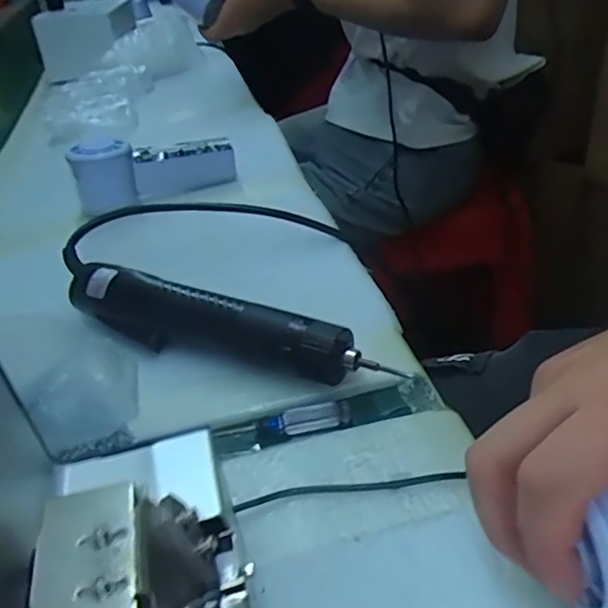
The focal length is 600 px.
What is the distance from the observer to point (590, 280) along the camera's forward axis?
1.501m

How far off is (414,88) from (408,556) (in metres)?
0.666

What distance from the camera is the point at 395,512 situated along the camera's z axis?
268mm

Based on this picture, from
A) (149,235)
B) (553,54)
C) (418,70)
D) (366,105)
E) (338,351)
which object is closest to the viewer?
(338,351)

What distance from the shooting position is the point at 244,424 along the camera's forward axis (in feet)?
1.070

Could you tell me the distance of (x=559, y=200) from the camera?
1352 mm

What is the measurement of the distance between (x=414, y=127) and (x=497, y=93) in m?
0.142

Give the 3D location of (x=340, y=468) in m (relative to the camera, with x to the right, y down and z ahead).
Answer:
(0.017, 0.079, 0.287)

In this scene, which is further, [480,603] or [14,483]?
[480,603]

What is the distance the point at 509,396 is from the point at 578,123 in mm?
1025

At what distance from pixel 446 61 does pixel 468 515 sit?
0.631 meters

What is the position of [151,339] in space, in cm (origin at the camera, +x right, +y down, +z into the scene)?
(-9.7, 2.2, 37.6)

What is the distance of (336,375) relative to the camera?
33.1cm

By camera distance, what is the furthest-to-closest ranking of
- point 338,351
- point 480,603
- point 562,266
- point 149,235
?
1. point 562,266
2. point 149,235
3. point 338,351
4. point 480,603

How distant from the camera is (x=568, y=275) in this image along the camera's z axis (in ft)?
4.879

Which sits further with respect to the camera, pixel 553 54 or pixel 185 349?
pixel 553 54

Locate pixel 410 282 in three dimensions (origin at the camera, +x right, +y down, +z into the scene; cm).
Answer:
(17.3, -3.5, 96.6)

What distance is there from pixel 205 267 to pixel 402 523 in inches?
11.75

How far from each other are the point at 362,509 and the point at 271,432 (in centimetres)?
7.2

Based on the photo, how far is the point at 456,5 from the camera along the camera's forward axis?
0.609m

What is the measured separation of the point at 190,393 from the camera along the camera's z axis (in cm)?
34.8

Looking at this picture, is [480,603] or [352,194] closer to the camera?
[480,603]

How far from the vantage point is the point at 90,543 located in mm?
157
